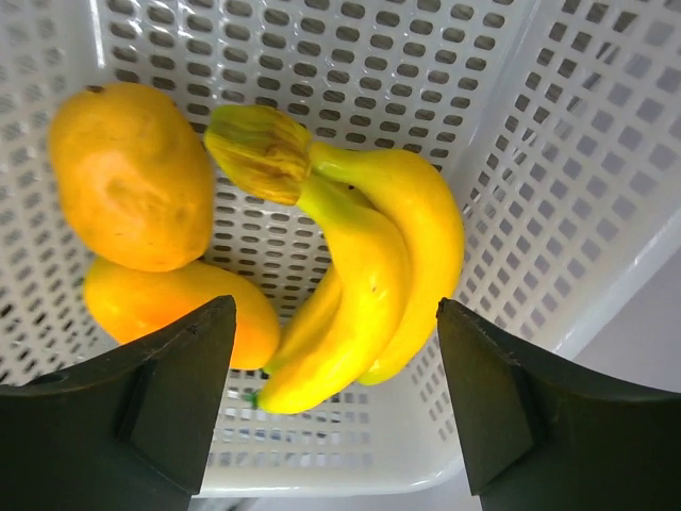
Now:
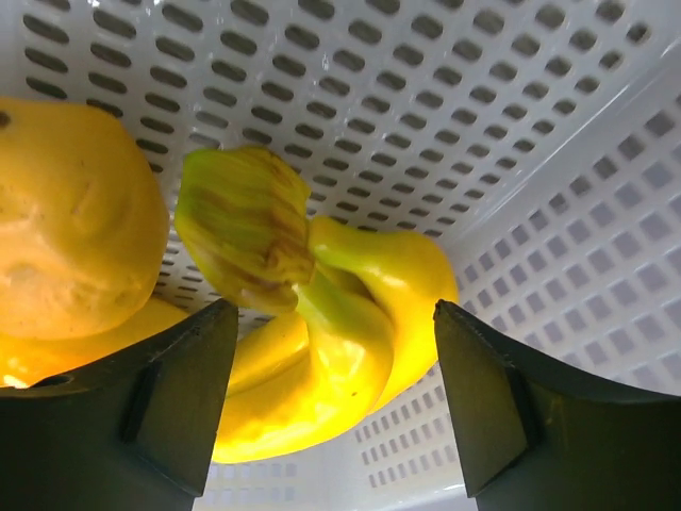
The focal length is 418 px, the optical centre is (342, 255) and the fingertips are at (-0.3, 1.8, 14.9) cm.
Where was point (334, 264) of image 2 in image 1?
[334, 177]
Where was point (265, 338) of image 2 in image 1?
[318, 291]
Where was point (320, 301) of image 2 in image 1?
[321, 198]
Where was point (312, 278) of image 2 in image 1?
[308, 173]
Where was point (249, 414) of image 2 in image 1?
[306, 351]
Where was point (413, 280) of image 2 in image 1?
[406, 188]
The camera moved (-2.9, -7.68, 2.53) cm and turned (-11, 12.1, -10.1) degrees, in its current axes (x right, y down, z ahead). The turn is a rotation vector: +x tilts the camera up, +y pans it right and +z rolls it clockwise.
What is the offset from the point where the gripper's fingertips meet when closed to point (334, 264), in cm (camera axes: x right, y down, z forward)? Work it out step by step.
Same point in image 1: (334, 177)
Lens distortion: small
With the camera's turn undone = (334, 177) rotated by (11, -12.1, 10.1) degrees = (264, 78)
Disparity in y = 78 - 264 = -186 px
Pixels from centre = 78 - 255 = -177 px
Depth = (focal length · move down - pixels from centre · move ahead) / disparity = (418 · (-7.68) - (-177) · 2.53) / (-186) = (-3210.24 - (-447.81)) / (-186) = -2762.43 / (-186) = 14.9 cm
Right of the camera = (x - centre x) · depth / focal length = (334 - 342) · 14.9 / 418 = -0.3 cm
Down from the camera = (y - centre y) · depth / focal length = (264 - 255) · 14.9 / 418 = 0.3 cm
Offset = (right, down, depth) - fingertips = (-0.3, 0.3, 14.9) - (-0.3, 1.8, 14.9) = (0.0, -1.5, 0.0) cm
Between the fingers? maybe
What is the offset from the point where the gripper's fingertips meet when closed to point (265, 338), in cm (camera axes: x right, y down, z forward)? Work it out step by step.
Same point in image 1: (318, 291)
Lens distortion: small
With the camera's turn undone = (318, 291) rotated by (11, -12.1, 10.1) degrees = (228, 197)
Disparity in y = 197 - 338 = -141 px
Pixels from centre = 197 - 255 = -58 px
Depth = (focal length · move down - pixels from centre · move ahead) / disparity = (418 · (-7.68) - (-58) · 2.53) / (-141) = (-3210.24 - (-146.74)) / (-141) = -3063.5 / (-141) = 21.7 cm
Right of the camera = (x - centre x) · depth / focal length = (265 - 342) · 21.7 / 418 = -4.0 cm
Down from the camera = (y - centre y) · depth / focal length = (338 - 255) · 21.7 / 418 = 4.3 cm
Offset = (right, down, depth) - fingertips = (-4.0, 4.3, 21.7) - (-0.3, 1.8, 14.9) = (-3.7, 2.5, 6.8) cm
Between the fingers? no
